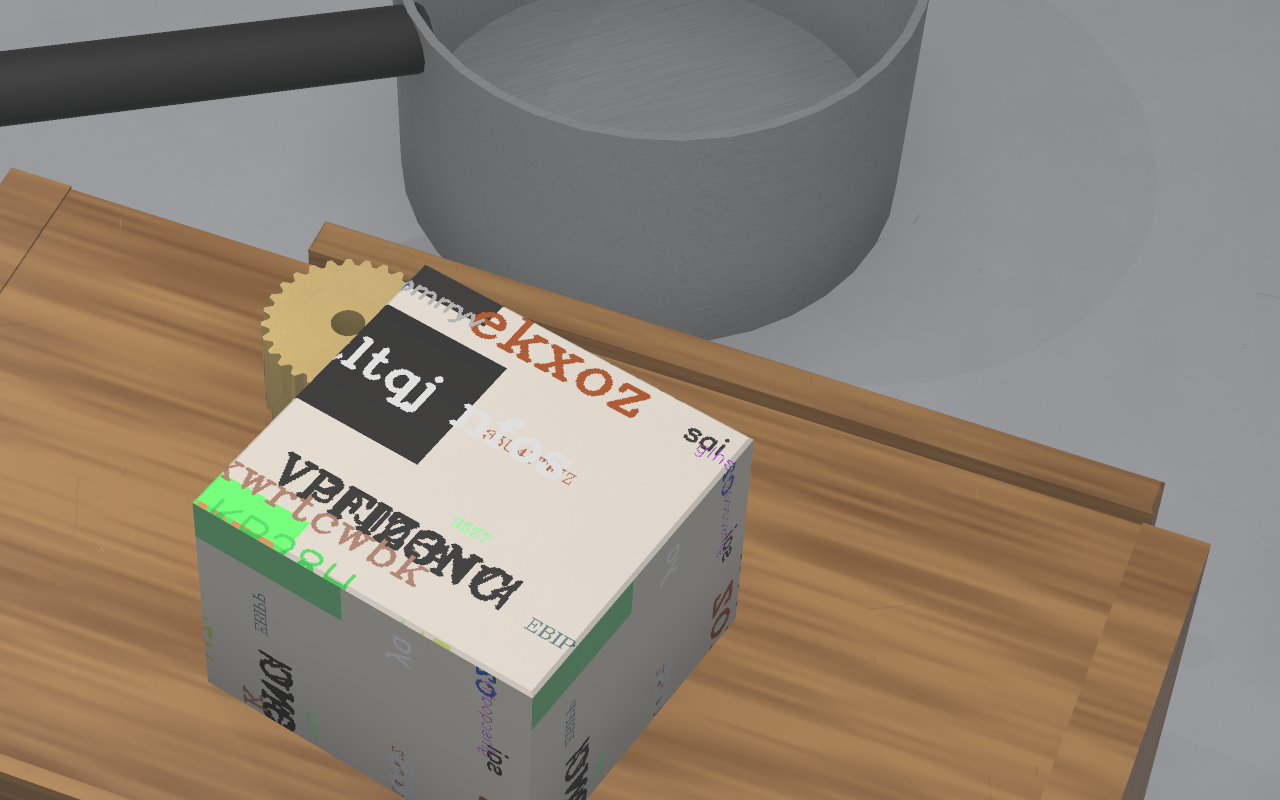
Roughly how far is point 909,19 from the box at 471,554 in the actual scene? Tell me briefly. Looks like 48.6 centimeters.
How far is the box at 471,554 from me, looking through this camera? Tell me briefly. Its depth is about 71.1 centimeters.
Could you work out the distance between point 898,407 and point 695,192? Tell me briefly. Estimated: 13.1 centimeters.
